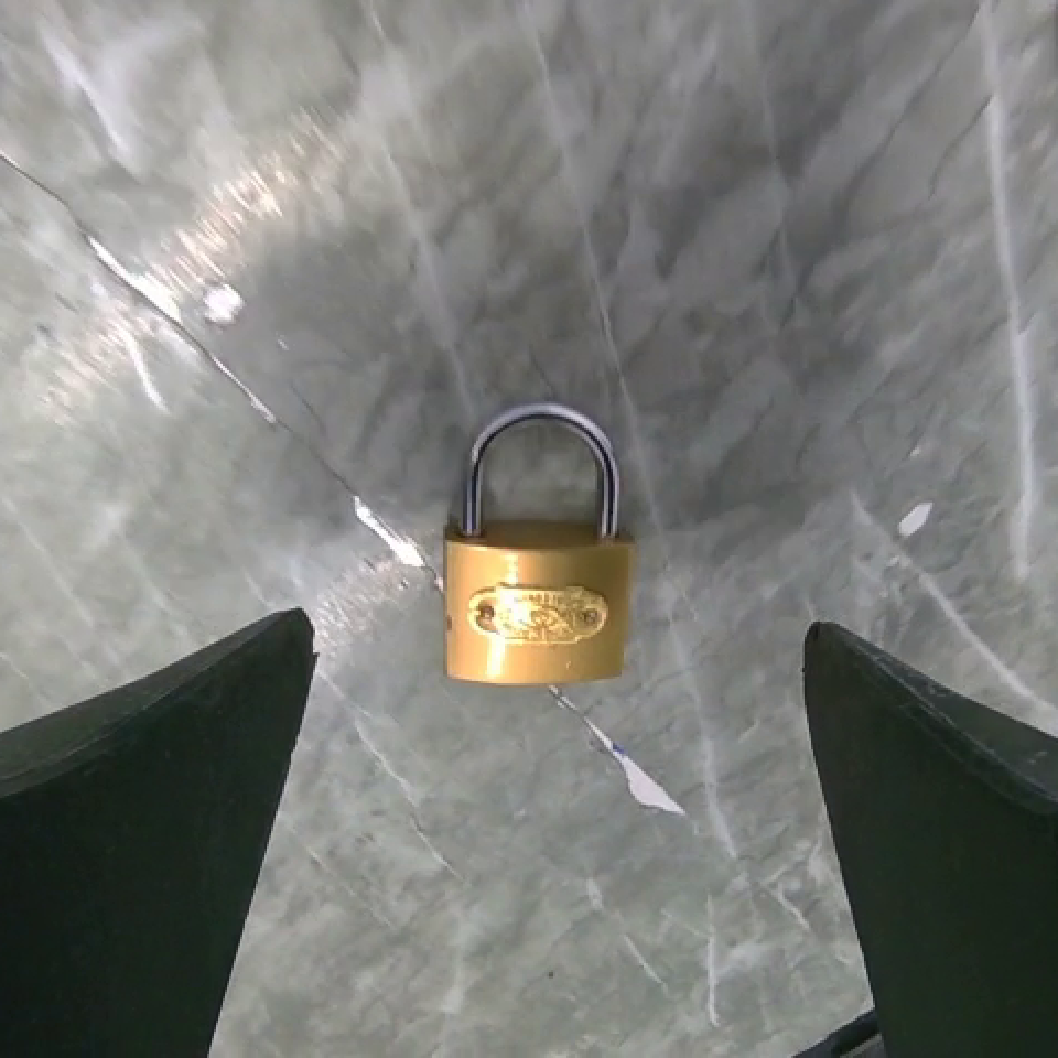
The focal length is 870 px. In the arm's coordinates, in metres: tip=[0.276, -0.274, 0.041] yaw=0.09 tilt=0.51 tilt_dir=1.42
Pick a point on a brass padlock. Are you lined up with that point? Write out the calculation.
Brass padlock: pixel (536, 589)
Where the gripper would land: (547, 589)
Offset right in the image ≈ -0.002 m
Offset up in the image ≈ 0.000 m
Image right, in the arm's axes = (cos(yaw), sin(yaw)) = (cos(0.09), sin(0.09)) = (0.996, 0.090)
Image up, in the arm's axes = (-sin(yaw), cos(yaw)) = (-0.090, 0.996)
Move = offset right × image right + offset up × image up = -0.002 × (0.996, 0.090) + 0.000 × (-0.090, 0.996) = (-0.002, 0.000) m
Goal = tip + move = (0.276, -0.274) + (-0.002, 0.000) = (0.274, -0.274) m
Length of the move = √((-0.002)² + 0.000²) = 0.002 m
Lined up (within 0.02 m)? 0.002 < 0.02, so yes
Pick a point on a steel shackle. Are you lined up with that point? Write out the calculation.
Steel shackle: pixel (532, 413)
Where the gripper would land: (547, 589)
Offset right in the image ≈ -0.001 m
Offset up in the image ≈ 0.032 m
Image right, in the arm's axes = (cos(yaw), sin(yaw)) = (cos(0.09), sin(0.09)) = (0.996, 0.090)
Image up, in the arm's axes = (-sin(yaw), cos(yaw)) = (-0.090, 0.996)
Move = offset right × image right + offset up × image up = -0.001 × (0.996, 0.090) + 0.032 × (-0.090, 0.996) = (-0.004, 0.032) m
Goal = tip + move = (0.276, -0.274) + (-0.004, 0.032) = (0.272, -0.242) m
Length of the move = √((-0.004)² + 0.032²) = 0.032 m
Lined up (within 0.02 m)? 0.032 ≥ 0.02, so no
